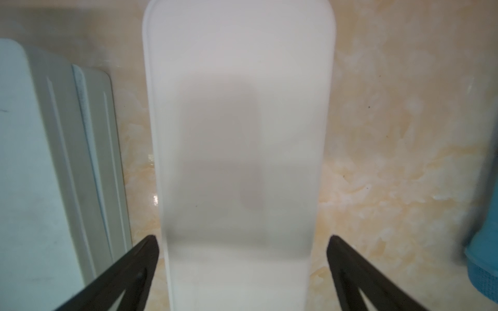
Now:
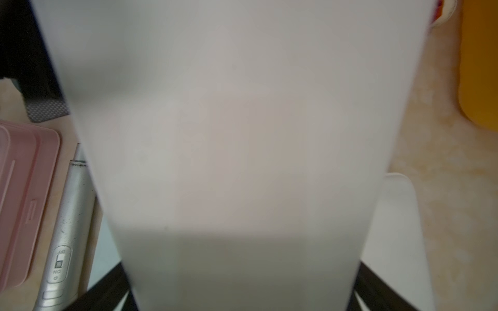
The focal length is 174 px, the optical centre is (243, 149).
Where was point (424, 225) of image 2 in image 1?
[375, 78]
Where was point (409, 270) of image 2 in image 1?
[356, 138]
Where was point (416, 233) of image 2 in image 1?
[366, 90]
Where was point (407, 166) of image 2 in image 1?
out of view
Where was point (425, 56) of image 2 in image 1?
out of view
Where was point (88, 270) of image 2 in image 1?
out of view
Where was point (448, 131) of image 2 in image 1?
out of view
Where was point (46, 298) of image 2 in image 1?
out of view
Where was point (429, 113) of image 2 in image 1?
out of view
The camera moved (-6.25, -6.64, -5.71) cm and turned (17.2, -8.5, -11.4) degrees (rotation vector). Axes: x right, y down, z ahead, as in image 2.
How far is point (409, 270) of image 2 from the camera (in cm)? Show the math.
In image 1: (356, 138)
Lens distortion: small, but non-square pixels can throw off triangulation
Depth ≈ 18.8 cm
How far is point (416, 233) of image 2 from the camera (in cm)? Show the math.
In image 1: (366, 90)
Lens distortion: small, but non-square pixels can throw off triangulation
Depth ≈ 18.9 cm
